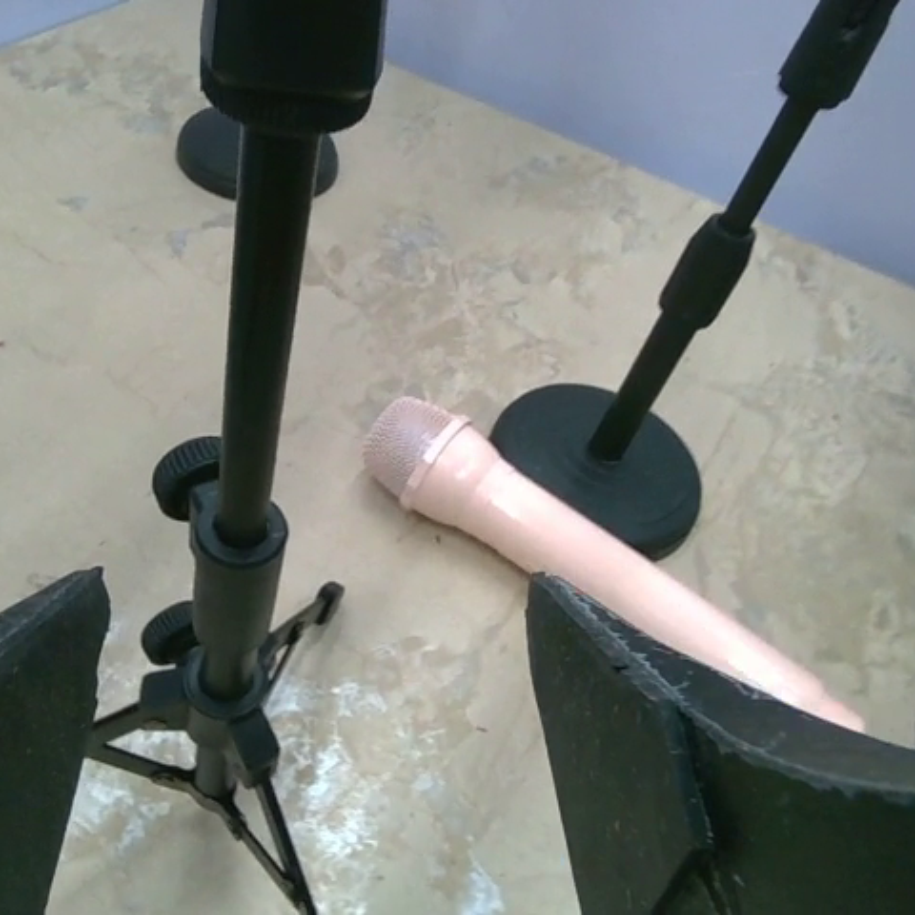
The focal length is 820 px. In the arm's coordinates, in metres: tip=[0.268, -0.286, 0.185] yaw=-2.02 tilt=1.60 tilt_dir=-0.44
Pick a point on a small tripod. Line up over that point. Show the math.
Small tripod: pixel (288, 52)
Going straight down, the gripper lands at: (281, 817)
Error right in the picture ≈ -0.011 m
Error up in the picture ≈ 0.008 m
Picture right, in the arm's axes = (cos(yaw), sin(yaw)) = (cos(-2.02), sin(-2.02)) = (-0.434, -0.901)
Picture up, in the arm's axes = (-sin(yaw), cos(yaw)) = (0.901, -0.434)
Move = error right × picture right + error up × picture up = -0.011 × (-0.434, -0.901) + 0.008 × (0.901, -0.434) = (0.012, 0.006) m
Target = tip + move = (0.268, -0.286) + (0.012, 0.006) = (0.280, -0.280) m
Length of the move = √(0.012² + 0.006²) = 0.013 m
Lined up before moving (within 0.02 m)? 0.013 < 0.02, so yes
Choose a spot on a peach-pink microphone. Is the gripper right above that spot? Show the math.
Peach-pink microphone: pixel (433, 462)
Going straight down, the gripper lands at: (281, 817)
Error right in the picture ≈ 0.057 m
Error up in the picture ≈ 0.160 m
Picture right, in the arm's axes = (cos(yaw), sin(yaw)) = (cos(-2.02), sin(-2.02)) = (-0.434, -0.901)
Picture up, in the arm's axes = (-sin(yaw), cos(yaw)) = (0.901, -0.434)
Move = error right × picture right + error up × picture up = 0.057 × (-0.434, -0.901) + 0.160 × (0.901, -0.434) = (0.119, -0.121) m
Target = tip + move = (0.268, -0.286) + (0.119, -0.121) = (0.387, -0.407) m
Length of the move = √(0.119² + (-0.121)²) = 0.170 m
Lined up (within 0.02 m)? 0.170 ≥ 0.02, so no
